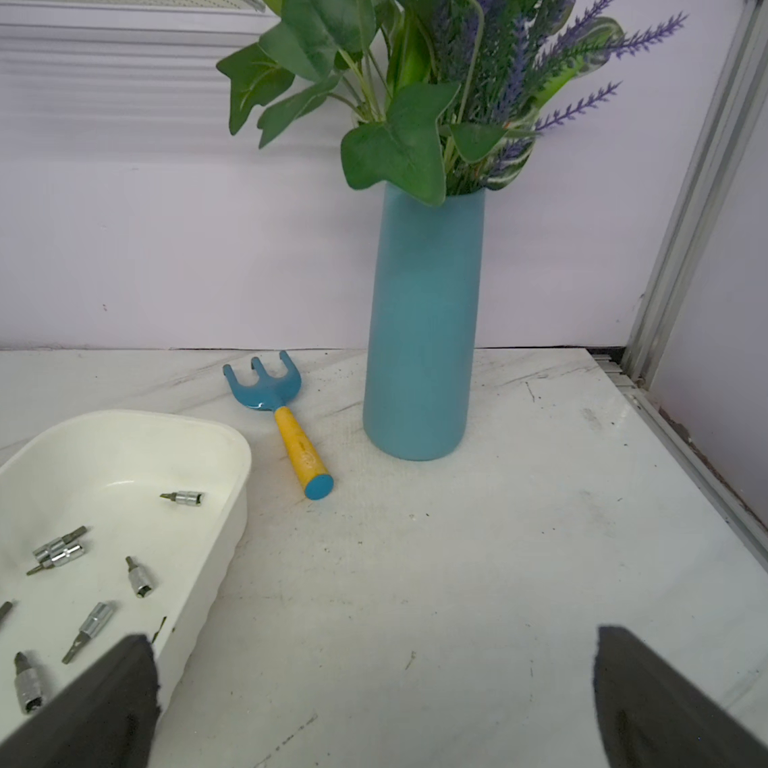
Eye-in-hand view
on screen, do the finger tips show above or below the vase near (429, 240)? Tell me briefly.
In the picture, the finger tips are below the vase near (429, 240).
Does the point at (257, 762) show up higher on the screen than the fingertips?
No.
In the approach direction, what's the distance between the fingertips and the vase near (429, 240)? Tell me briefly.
262 mm from the fingertips.
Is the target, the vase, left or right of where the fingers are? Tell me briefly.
Right, as far as I can tell.
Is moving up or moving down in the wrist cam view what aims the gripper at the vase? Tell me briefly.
Up from the camera's view.
